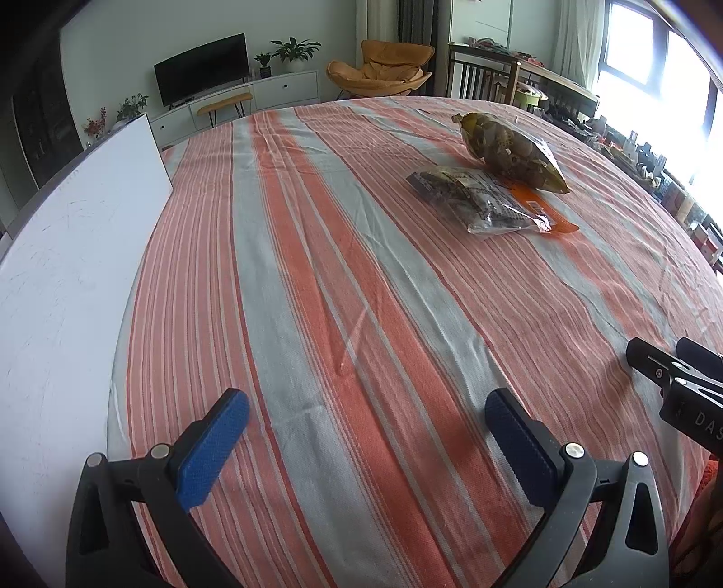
Give me the depth of point x=146, y=178.
About 17.2 cm
Which one's further back, point x=414, y=148 or point x=401, y=277?
Point x=414, y=148
Give the depth of point x=376, y=82 relative to the camera.
About 128.6 cm
Where along the depth axis is point x=474, y=88, counting from the camera?
About 151.9 cm
If you stretched a string from point x=401, y=277 straight to point x=474, y=88, how long would it be?
About 234.2 cm
Would point x=448, y=517 be farther from the viewpoint than point x=401, y=115?
No
If you measured straight from point x=376, y=82 to point x=401, y=115 with a ruler, what would you get?
About 145.6 cm
Now find how far point x=448, y=517 is from point x=414, y=148.
About 31.3 cm
